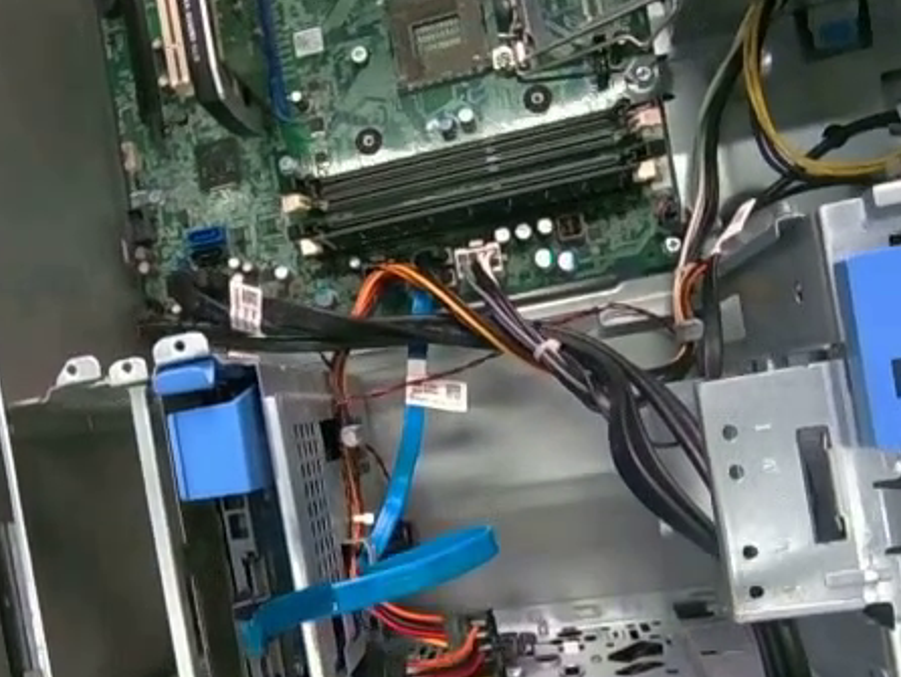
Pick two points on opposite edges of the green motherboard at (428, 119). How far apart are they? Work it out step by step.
Actual size: about 24.6 cm
Opposite edges: (119, 126), (661, 114)
Size in the image = sqrt((661 - 119)^2 + (126 - 114)^2) = 542 px
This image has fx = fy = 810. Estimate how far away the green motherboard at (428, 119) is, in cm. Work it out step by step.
Depth = focal length * actual size / size in the image = 810 * 24.6 / 542 = 36.8 cm
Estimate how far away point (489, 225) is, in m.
0.35
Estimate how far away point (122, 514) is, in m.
0.34
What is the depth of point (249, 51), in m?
0.33
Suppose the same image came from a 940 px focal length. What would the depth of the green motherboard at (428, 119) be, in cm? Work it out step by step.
Depth = focal length * actual size / size in the image = 940 * 24.6 / 542 = 42.7 cm
